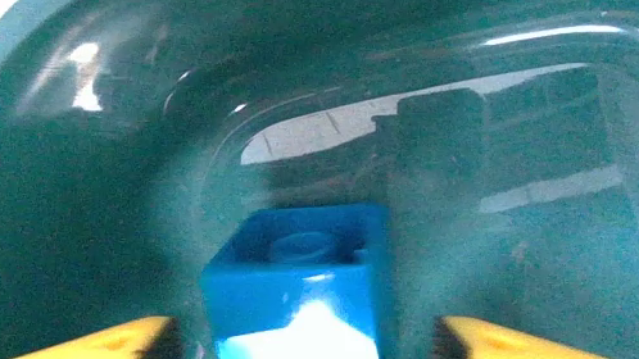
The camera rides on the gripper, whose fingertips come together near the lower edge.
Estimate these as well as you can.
TCP correction for the blue brick seen at (304, 326): 0.001 m to the left and 0.002 m up
the blue brick seen at (304, 326) distance from lens: 0.094 m
